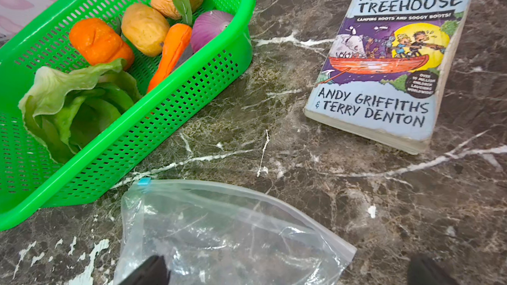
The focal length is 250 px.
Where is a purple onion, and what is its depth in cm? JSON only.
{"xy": [213, 21], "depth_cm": 32.1}
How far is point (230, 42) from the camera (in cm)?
28.0
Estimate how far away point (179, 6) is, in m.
0.362
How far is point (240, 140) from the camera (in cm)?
31.6
